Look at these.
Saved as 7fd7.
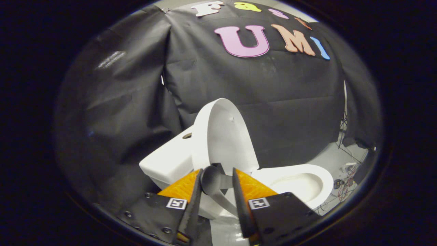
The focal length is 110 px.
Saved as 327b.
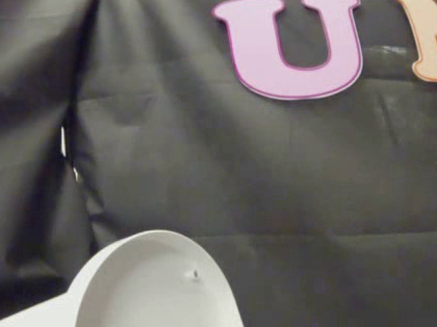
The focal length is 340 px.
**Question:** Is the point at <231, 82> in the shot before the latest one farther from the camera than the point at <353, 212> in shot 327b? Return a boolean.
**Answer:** false

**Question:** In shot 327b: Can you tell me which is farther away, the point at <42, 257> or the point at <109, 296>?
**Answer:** point at <42, 257>

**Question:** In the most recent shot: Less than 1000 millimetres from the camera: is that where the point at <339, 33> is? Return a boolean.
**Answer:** true

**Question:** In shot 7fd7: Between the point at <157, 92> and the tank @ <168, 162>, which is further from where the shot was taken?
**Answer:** point at <157, 92>

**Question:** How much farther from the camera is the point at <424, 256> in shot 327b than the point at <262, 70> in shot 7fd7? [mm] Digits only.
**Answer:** 93

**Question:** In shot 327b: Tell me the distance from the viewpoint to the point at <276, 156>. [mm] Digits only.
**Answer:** 667

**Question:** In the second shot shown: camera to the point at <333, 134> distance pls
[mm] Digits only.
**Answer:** 649

